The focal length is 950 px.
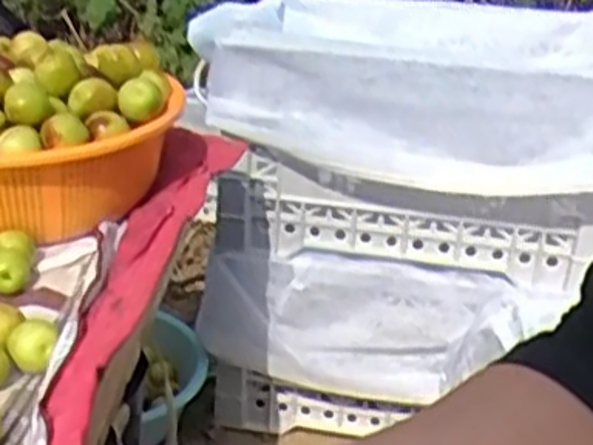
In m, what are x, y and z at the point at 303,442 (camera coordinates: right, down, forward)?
(0.008, 0.261, 1.114)

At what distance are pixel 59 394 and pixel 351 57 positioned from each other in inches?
21.75

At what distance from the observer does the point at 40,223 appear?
0.679 meters

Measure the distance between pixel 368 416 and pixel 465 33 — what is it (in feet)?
1.536

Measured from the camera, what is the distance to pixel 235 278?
3.434 feet

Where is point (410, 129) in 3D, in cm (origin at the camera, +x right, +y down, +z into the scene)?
(11.0, -9.0, 92.6)

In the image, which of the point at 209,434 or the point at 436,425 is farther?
the point at 209,434

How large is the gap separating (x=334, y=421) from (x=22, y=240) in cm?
55.1

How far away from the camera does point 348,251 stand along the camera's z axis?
1017mm

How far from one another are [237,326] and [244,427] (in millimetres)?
128

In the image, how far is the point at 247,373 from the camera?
3.595 feet

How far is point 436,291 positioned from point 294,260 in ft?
0.505

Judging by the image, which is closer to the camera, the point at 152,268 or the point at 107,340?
the point at 107,340

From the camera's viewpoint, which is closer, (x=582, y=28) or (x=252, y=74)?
(x=252, y=74)

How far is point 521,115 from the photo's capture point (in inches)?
36.31

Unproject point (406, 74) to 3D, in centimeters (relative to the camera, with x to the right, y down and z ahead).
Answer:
(10.5, -14.1, 91.4)

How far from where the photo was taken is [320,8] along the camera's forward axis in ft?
3.735

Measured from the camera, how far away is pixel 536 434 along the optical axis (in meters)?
0.377

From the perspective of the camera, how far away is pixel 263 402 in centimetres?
111.4

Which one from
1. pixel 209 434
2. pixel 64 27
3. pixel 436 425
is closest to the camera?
pixel 436 425

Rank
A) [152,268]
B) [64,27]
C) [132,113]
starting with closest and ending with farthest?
[152,268] → [132,113] → [64,27]

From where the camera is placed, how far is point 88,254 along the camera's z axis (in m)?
0.679

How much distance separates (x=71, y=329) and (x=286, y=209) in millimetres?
483
